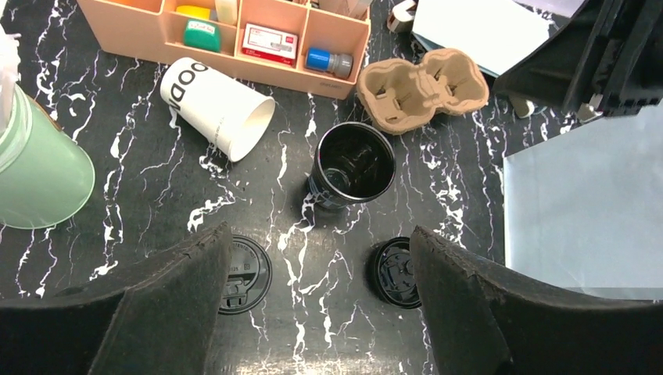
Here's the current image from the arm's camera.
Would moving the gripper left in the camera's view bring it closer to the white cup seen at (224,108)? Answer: yes
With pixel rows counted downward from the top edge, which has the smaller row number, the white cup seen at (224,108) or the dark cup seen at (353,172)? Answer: the white cup
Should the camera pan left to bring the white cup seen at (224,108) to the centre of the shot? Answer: yes
